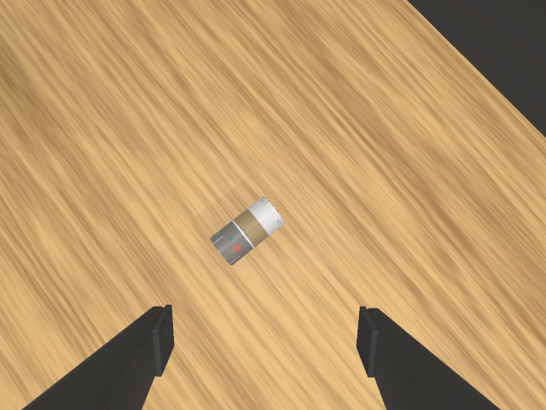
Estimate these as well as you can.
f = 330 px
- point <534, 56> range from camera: 121.4 cm
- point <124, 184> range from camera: 26.3 cm
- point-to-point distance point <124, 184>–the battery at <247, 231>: 11.1 cm
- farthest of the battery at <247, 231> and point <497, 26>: Point <497, 26>
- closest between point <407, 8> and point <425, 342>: Point <425, 342>
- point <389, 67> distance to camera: 28.6 cm
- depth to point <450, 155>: 27.2 cm
